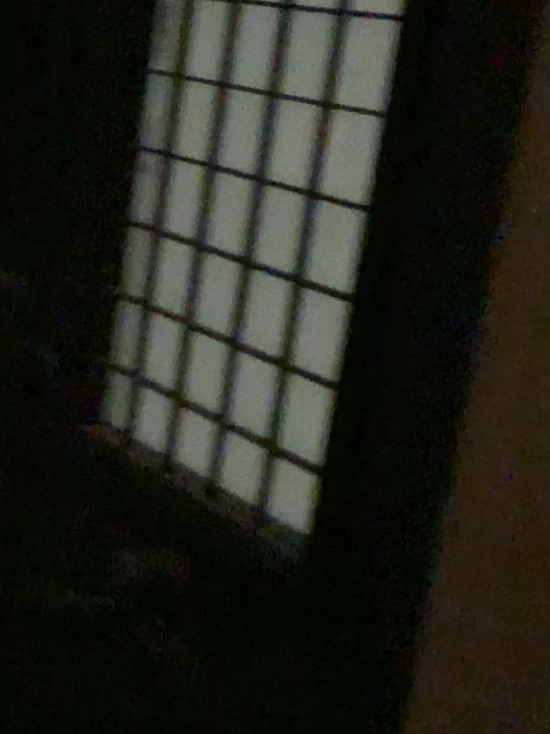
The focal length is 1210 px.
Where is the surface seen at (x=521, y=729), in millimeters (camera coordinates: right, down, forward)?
(152, 224, 750)

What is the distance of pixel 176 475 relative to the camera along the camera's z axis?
1516 millimetres

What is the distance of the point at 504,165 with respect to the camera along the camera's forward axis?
1062 millimetres

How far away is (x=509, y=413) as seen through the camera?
718 mm

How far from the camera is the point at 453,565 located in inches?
30.5

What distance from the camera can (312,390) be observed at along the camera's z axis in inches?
53.7

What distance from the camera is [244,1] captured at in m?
1.45

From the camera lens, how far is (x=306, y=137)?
1.37 metres

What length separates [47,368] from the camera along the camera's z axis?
1.74 m

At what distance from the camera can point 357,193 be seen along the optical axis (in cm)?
127

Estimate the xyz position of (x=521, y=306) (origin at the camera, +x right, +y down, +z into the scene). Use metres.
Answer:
(0.15, -0.04, 0.72)
